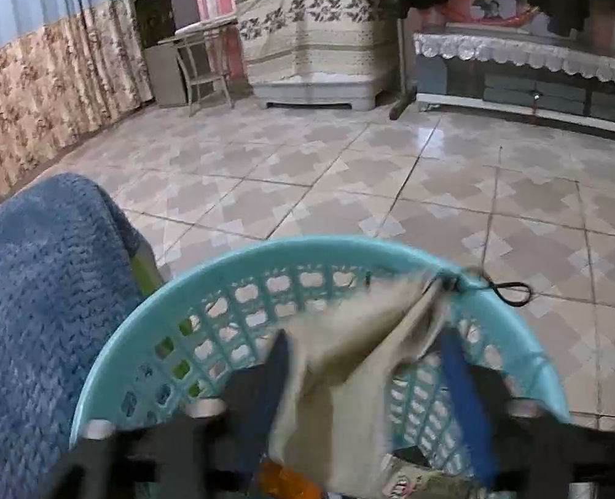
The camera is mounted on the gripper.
Of the spot at pixel (x=136, y=382) and the spot at pixel (x=539, y=230), which one is farther from the camera? -> The spot at pixel (x=539, y=230)
Let me know the depth of the spot at pixel (x=511, y=148). Measure in millimeters. -> 1343 mm
Work out whether the spot at pixel (x=411, y=175) or the spot at pixel (x=140, y=132) is the more distant one. -> The spot at pixel (x=140, y=132)
Along the viewing direction, how far away is the spot at pixel (x=574, y=318), in millimeters? -> 697 mm
How far off is the spot at pixel (x=502, y=308) from whoever took this picture, in millimeters? -> 180 mm
